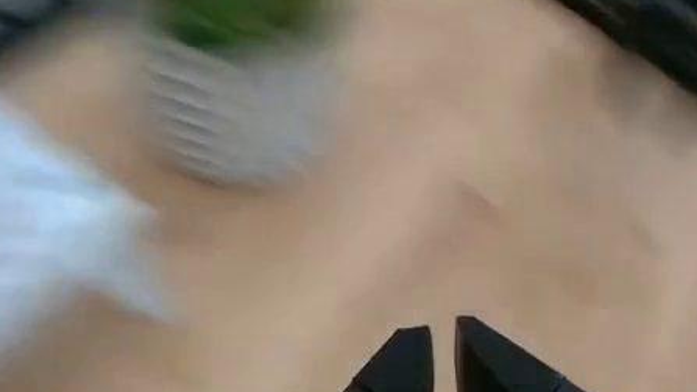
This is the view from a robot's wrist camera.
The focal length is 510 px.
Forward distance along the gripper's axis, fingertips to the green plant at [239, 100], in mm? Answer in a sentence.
For the fingertips to be even with the green plant at [239, 100], the arm must advance 185 millimetres.
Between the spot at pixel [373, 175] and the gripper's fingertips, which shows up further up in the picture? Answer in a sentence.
The spot at pixel [373, 175] is further up in the picture.
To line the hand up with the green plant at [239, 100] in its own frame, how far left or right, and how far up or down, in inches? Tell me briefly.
You'd move 3.6 inches left and 1.4 inches up.
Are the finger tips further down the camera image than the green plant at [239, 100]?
Yes.
